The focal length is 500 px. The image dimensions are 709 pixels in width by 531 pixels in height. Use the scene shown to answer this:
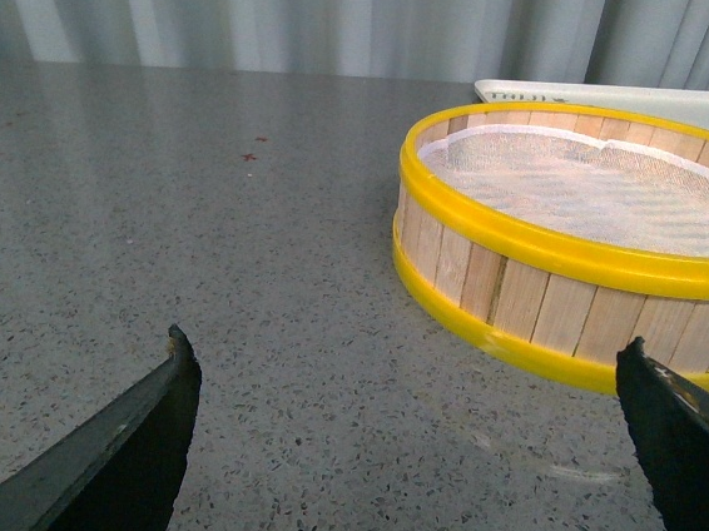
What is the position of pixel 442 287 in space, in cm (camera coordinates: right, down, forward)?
(4.2, 1.0, 24.0)

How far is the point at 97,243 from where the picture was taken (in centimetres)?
29.8

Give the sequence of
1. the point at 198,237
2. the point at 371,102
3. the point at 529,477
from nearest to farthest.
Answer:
the point at 529,477
the point at 198,237
the point at 371,102

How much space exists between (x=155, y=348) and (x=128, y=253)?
0.09m

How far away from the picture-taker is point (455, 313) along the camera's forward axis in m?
0.23

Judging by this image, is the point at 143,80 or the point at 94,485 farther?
the point at 143,80

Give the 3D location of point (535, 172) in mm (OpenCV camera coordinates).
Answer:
(126, -65, 347)

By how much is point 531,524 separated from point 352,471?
61mm

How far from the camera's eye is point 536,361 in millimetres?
215

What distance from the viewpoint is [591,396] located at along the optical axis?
21.0cm

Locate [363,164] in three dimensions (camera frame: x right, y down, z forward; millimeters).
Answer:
(8, -86, 425)

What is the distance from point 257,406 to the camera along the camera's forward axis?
0.20 m

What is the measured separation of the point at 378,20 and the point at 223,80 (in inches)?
8.99

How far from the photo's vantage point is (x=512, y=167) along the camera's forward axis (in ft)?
1.15

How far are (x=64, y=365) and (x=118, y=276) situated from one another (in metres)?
0.07

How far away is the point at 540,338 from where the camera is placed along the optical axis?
0.21 meters

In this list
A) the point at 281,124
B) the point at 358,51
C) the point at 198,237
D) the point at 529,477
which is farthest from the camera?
the point at 358,51

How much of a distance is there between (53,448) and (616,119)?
1.257ft

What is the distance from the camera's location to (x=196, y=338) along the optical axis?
0.23m

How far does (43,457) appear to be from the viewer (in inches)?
2.74

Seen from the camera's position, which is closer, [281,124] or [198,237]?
[198,237]

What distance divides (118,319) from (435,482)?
16.4 cm

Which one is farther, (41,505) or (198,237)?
(198,237)
